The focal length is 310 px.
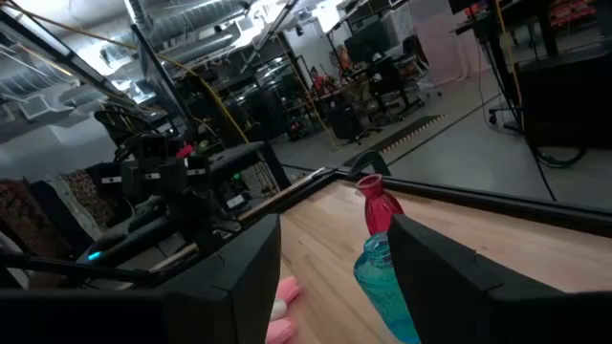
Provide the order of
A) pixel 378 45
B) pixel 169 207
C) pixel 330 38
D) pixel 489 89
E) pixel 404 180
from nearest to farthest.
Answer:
pixel 404 180
pixel 169 207
pixel 489 89
pixel 378 45
pixel 330 38

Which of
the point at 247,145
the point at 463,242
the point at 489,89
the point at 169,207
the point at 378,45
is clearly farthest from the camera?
the point at 378,45

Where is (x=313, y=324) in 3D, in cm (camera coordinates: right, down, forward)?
(0.5, 17.7, 36.3)

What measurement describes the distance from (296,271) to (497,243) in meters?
0.279

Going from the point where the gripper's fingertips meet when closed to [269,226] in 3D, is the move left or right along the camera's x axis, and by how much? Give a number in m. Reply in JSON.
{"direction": "left", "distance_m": 0.022}

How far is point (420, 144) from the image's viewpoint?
3193 mm

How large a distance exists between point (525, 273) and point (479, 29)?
2793mm

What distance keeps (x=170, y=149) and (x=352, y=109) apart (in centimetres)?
444.4

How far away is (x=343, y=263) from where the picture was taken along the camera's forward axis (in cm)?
44.9

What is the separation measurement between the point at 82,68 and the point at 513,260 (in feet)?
13.127

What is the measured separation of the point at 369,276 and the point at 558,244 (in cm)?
19.9

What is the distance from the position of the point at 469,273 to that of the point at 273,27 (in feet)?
18.414

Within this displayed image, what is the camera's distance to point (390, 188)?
61.1 centimetres

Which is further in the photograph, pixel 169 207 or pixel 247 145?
pixel 247 145

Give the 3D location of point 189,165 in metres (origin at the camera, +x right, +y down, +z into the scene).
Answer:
(-0.219, -0.014, 0.573)

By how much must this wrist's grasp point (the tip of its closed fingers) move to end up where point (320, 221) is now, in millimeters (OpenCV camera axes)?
(13, 77, 512)

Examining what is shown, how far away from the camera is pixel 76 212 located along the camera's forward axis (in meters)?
4.555

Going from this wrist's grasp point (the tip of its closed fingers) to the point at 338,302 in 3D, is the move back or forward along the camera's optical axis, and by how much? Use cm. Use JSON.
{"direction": "forward", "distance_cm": 26.9}

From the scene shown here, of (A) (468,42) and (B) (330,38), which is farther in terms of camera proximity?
(B) (330,38)

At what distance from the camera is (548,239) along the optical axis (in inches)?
12.47

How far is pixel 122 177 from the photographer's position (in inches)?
20.12

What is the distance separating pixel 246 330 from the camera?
6.7 cm

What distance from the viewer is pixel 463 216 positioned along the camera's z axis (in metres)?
0.420

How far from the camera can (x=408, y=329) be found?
0.280 meters

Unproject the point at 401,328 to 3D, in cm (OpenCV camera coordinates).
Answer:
(8.4, 14.1, 28.2)

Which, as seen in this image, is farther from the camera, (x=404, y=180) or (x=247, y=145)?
(x=247, y=145)

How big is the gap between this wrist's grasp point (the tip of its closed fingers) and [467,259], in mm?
46
